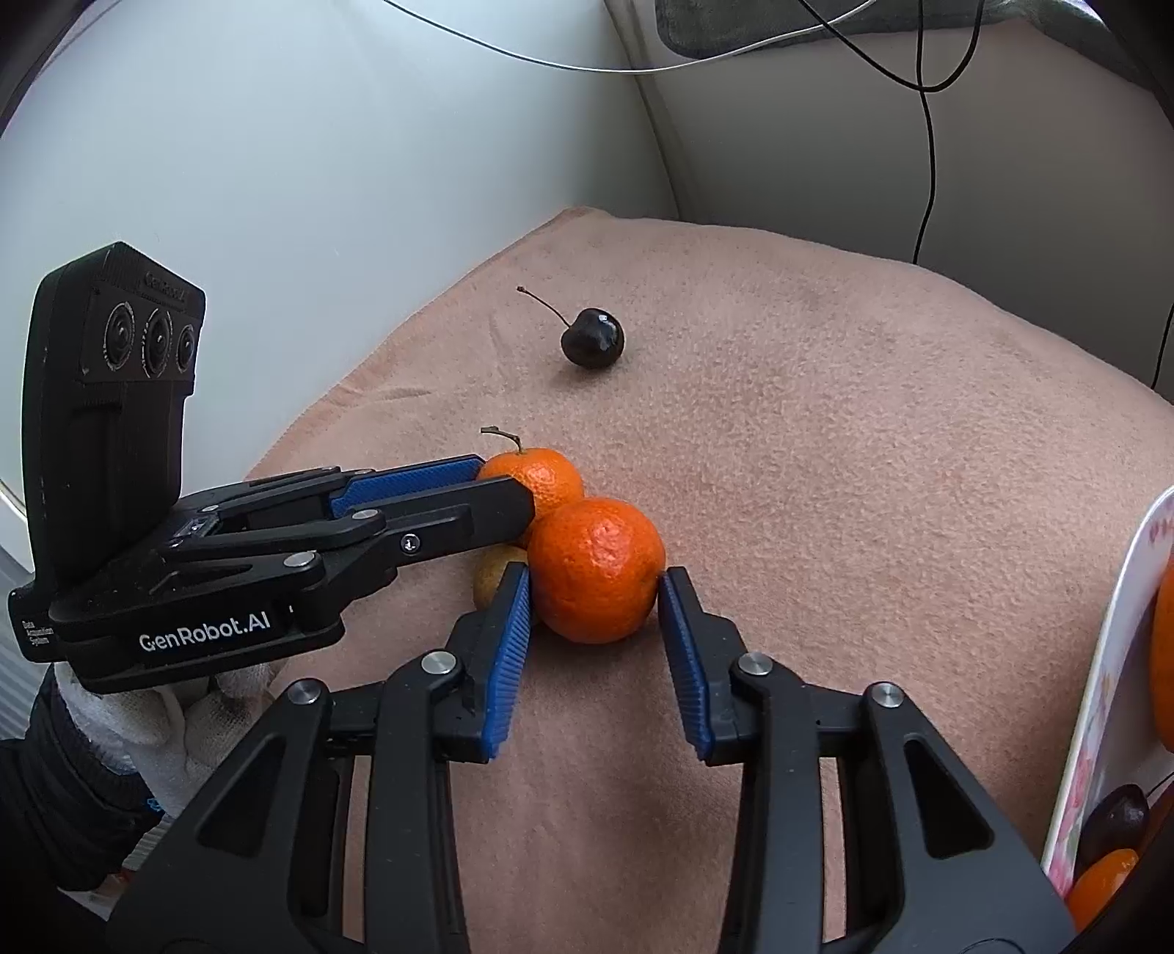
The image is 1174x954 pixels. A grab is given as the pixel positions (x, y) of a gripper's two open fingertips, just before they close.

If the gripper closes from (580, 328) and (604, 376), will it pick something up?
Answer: Yes

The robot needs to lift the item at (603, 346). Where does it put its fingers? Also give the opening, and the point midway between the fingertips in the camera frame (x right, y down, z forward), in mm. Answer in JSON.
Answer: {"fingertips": [[547, 371], [647, 329]], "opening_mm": 50, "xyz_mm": [3, -53, 204]}

